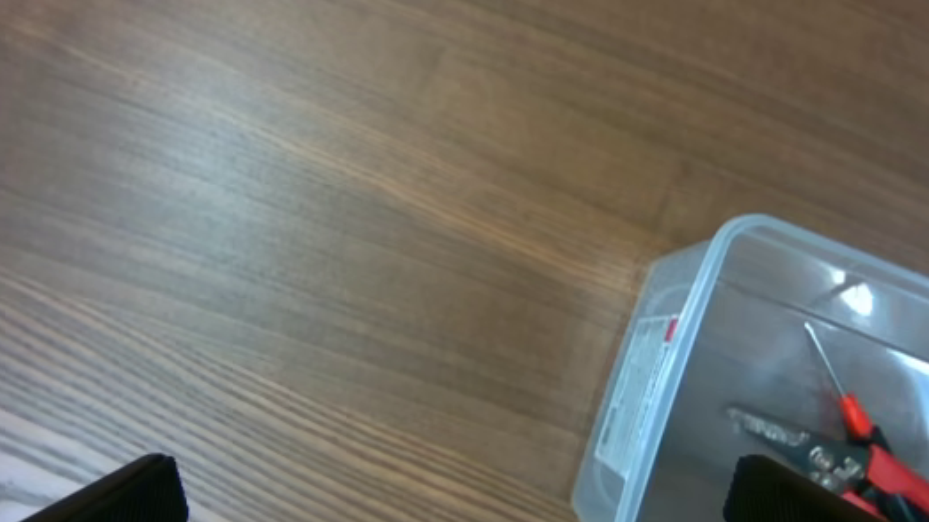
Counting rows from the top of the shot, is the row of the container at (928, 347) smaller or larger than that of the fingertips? Smaller.
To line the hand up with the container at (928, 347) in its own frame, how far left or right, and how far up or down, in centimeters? Right: 30 cm, down: 13 cm.
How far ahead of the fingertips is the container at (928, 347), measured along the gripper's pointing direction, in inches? 9 in.
